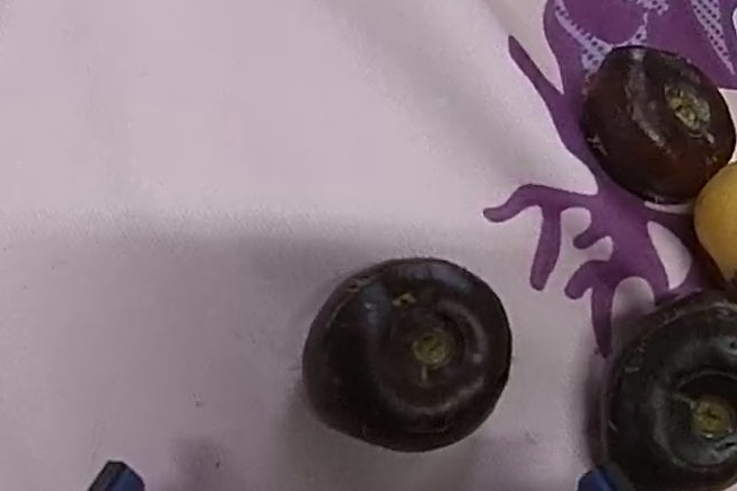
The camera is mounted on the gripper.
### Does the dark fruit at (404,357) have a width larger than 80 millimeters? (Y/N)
N.

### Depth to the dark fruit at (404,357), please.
The depth is 13.8 centimeters.

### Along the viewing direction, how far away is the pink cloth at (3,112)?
Its depth is about 16.4 centimeters.

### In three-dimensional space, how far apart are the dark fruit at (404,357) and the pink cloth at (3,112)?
About 12.3 centimeters apart.

